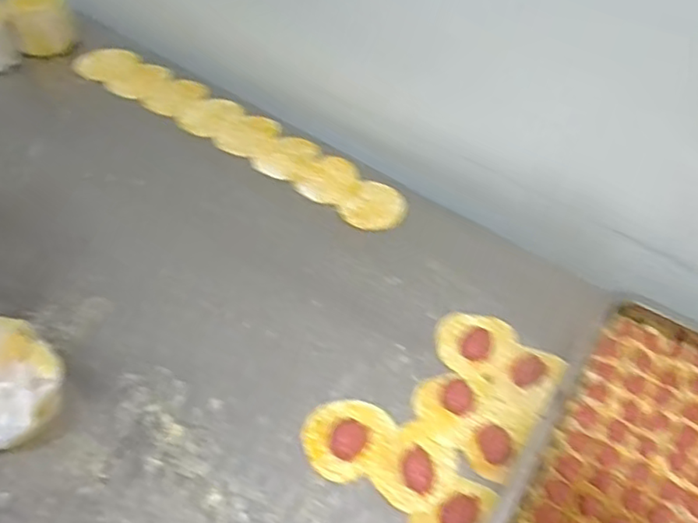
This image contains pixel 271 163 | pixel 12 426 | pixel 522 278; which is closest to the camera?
pixel 12 426

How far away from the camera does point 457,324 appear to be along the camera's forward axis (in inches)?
26.69

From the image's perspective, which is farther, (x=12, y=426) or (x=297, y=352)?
(x=297, y=352)

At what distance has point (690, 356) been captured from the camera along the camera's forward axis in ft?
2.05

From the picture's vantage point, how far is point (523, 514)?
0.53 meters

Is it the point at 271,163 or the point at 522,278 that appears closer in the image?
the point at 522,278

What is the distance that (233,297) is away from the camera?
2.237 feet

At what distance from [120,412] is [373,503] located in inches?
10.16

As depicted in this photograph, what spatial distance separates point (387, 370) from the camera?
2.115 feet

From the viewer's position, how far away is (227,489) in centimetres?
56.7

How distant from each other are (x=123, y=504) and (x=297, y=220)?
0.36 metres

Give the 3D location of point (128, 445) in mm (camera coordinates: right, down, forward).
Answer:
(-205, 172, 593)

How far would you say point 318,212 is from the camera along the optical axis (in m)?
0.78

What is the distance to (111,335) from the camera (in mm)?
672

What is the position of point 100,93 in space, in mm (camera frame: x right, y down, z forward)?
(-364, -247, 938)

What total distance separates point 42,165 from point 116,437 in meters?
0.46

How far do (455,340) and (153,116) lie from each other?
550 millimetres

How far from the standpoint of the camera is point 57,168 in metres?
0.88

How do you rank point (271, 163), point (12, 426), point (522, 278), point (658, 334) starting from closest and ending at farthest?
point (12, 426) → point (658, 334) → point (522, 278) → point (271, 163)

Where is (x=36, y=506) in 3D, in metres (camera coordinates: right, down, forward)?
(-0.275, 0.216, 0.565)

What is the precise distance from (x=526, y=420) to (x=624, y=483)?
0.346 feet

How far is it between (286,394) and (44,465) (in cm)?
22.6

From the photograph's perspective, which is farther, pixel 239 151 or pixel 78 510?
pixel 239 151
